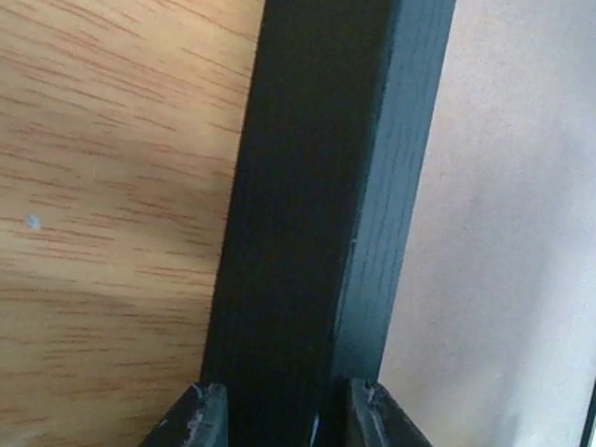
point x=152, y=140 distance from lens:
83 millimetres.
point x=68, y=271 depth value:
77 millimetres.
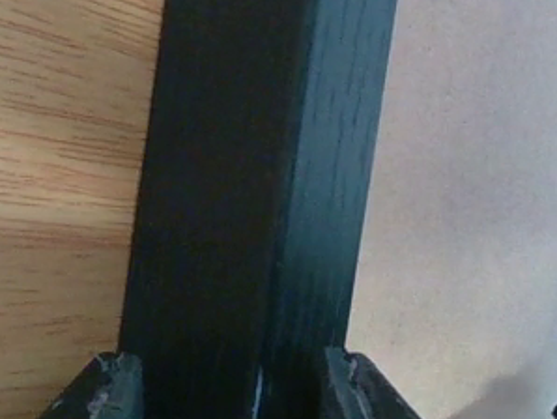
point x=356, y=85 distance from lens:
91 millimetres.
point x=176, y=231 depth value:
94 millimetres.
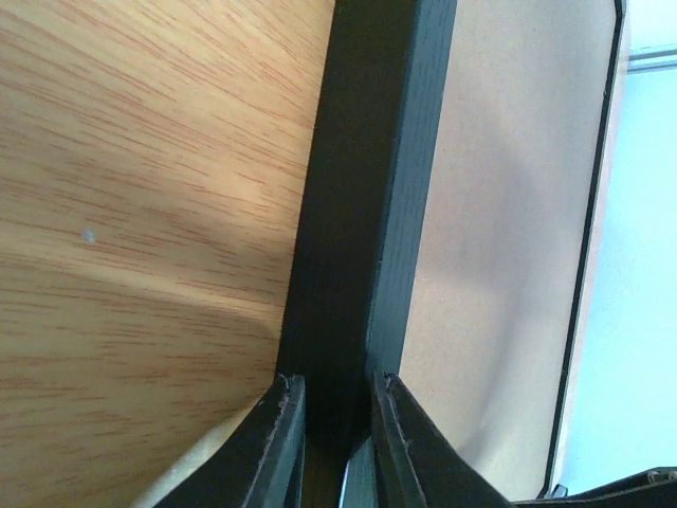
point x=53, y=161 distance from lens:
61 millimetres.
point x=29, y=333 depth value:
62 millimetres.
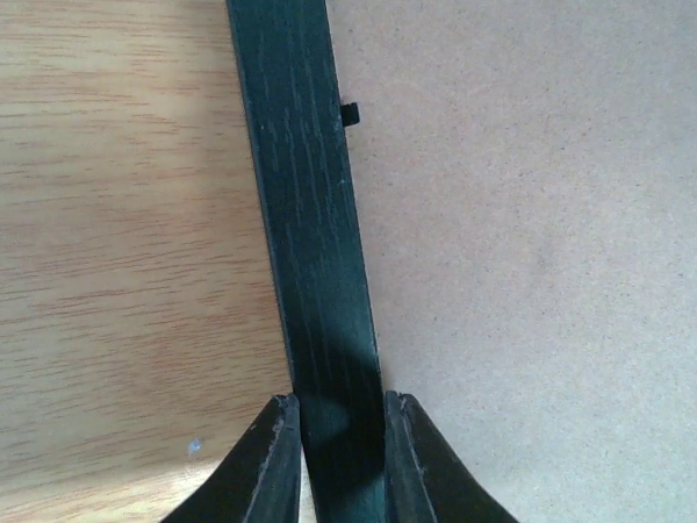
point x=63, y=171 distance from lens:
101 millimetres.
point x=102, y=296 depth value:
105 millimetres.
